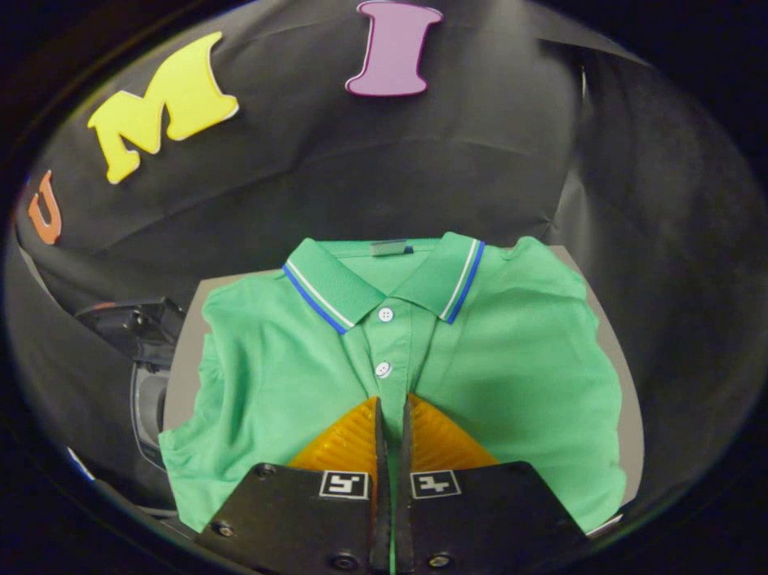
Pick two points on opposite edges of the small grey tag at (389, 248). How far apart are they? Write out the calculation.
Physical size ≈ 3.3 cm
Edges: (370, 249), (412, 247)
Size in pixels = √((412 − 370)² + (249 − 247)²) = 42 px
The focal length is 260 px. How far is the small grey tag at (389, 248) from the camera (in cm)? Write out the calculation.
Distance from the camera = focal length × physical size ÷ size in pixels = 260 × 3.3 ÷ 42 = 20.4 cm
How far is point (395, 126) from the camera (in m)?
0.385
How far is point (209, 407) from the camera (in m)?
0.127
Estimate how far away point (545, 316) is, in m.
0.147
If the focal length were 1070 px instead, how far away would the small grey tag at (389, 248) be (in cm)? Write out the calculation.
Distance from the camera = focal length × physical size ÷ size in pixels = 1070 × 3.3 ÷ 42 = 84.1 cm
